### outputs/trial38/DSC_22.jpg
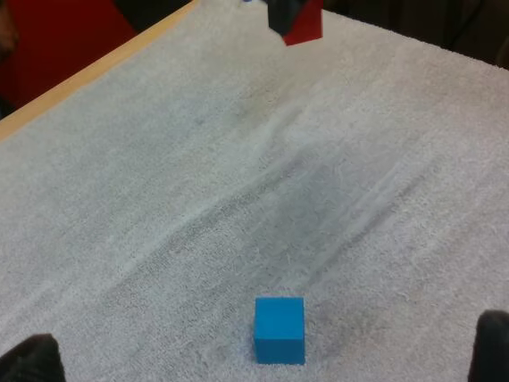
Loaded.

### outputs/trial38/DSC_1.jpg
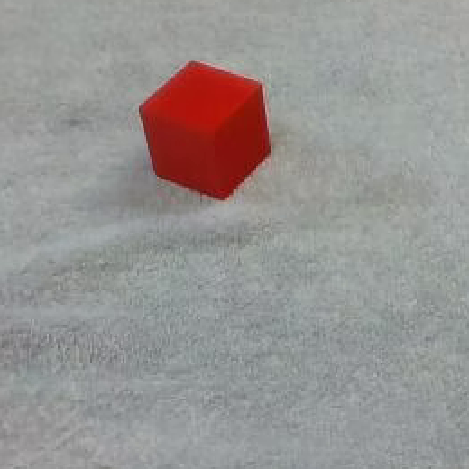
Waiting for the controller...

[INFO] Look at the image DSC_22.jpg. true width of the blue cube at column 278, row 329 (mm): 40
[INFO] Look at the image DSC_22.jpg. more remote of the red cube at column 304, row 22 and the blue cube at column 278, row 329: red cube
